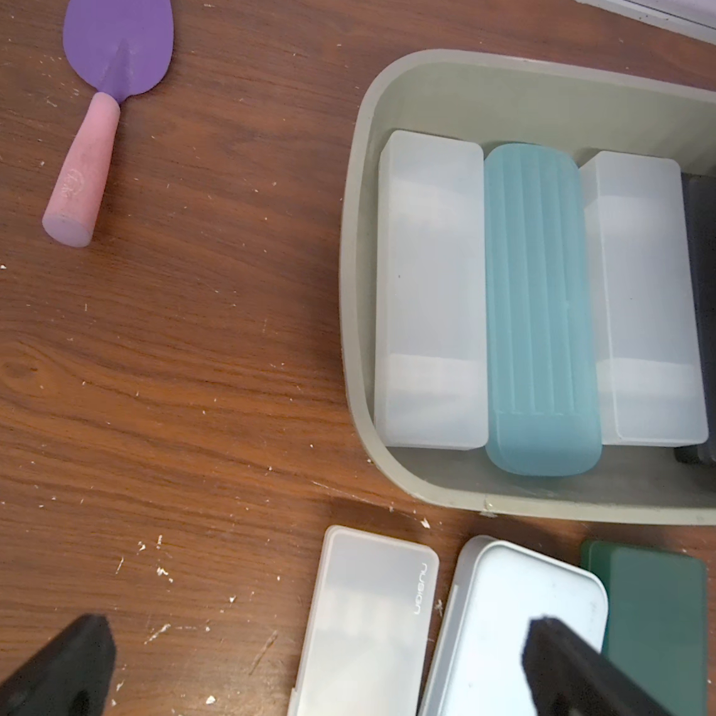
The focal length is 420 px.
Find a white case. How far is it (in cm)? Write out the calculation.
Position in the image: (374, 593)
Endpoints: (307, 627), (425, 648)
Apparent size = sqrt((425 - 307)^2 + (648 - 627)^2) = 120 px
Real size ≈ 6.9 cm
Distance from the camera = focal length * real size / apparent size = 420 * 6.9 / 120 = 24.1 cm
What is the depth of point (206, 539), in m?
0.264
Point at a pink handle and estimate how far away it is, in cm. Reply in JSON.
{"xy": [72, 208], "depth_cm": 25.0}
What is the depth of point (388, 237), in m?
0.274
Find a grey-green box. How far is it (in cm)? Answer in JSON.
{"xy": [654, 645], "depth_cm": 26.3}
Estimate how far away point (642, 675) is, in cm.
25.9
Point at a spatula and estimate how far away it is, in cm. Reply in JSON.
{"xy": [118, 31], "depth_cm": 30.3}
